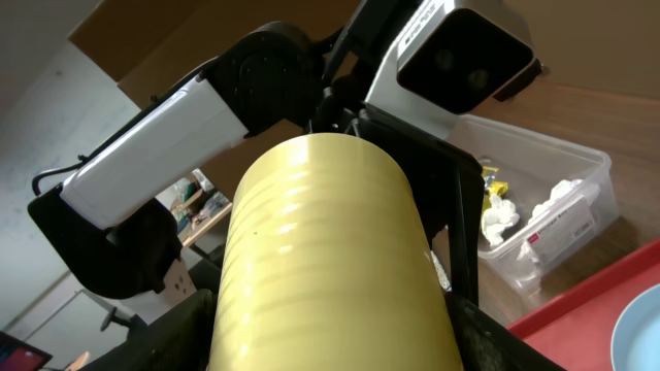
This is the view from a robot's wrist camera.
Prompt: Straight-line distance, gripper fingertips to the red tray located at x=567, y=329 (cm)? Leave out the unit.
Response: 39.8

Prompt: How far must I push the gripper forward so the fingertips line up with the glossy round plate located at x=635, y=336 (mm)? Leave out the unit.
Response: 160

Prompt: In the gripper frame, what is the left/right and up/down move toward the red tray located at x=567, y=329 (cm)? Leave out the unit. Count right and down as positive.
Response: 26.3, 22.5

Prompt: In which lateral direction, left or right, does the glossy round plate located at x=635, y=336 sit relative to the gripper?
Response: right

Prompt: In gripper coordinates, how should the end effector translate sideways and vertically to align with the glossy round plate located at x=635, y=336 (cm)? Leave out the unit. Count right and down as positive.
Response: 29.5, 19.4

